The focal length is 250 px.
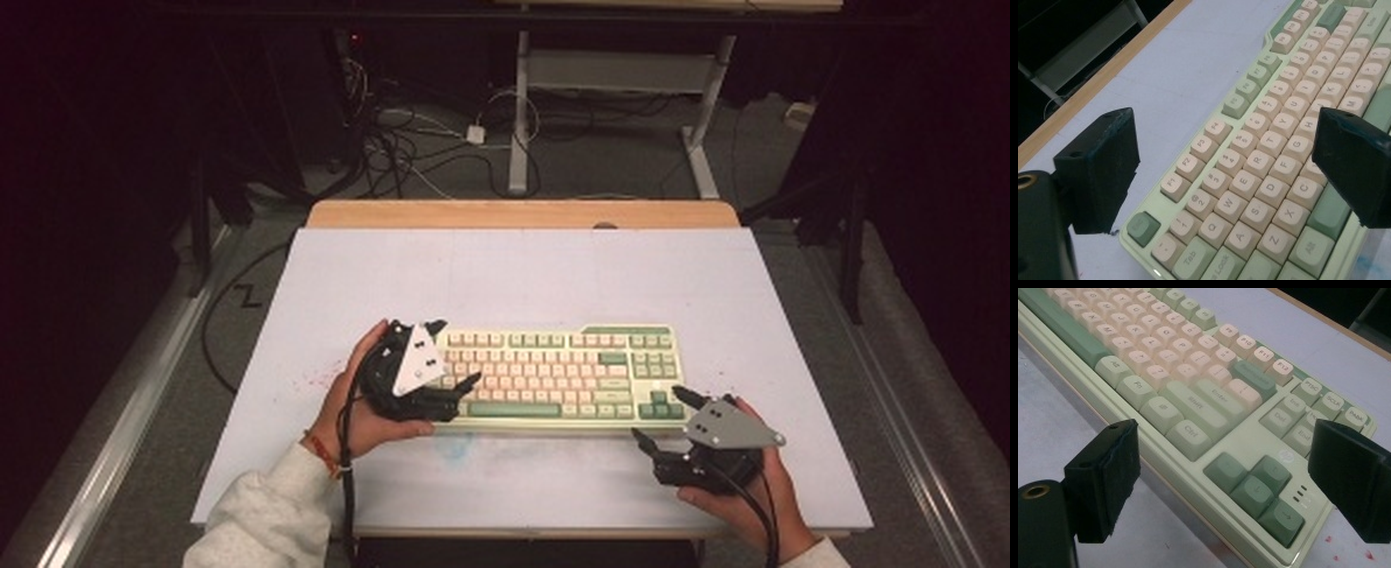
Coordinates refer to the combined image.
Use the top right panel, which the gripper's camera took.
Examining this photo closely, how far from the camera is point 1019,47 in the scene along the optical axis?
132.5 cm

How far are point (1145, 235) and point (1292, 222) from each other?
9.8 centimetres

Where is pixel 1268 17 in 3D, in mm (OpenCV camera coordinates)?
(87, -169, 344)

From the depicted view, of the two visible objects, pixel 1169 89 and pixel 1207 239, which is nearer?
pixel 1207 239

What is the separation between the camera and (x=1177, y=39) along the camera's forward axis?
0.399 metres

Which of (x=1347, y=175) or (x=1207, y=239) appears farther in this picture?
(x=1207, y=239)

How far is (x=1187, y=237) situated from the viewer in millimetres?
167

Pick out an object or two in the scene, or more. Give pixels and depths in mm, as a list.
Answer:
- keyboard (1291, 151): 176 mm

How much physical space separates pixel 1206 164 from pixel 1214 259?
2.80 inches

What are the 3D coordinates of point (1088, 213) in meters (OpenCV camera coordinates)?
(-0.035, 0.022, 0.076)

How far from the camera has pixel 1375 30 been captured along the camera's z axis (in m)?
0.213

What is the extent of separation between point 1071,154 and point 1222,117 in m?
0.159

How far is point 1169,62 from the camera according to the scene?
36.7 centimetres

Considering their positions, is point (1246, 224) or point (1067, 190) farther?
point (1246, 224)

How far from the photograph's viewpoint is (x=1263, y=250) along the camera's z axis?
0.147 meters

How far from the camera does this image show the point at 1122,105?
1.135ft

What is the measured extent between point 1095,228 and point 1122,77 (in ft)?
1.145

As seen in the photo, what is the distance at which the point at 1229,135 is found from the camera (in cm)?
20.6
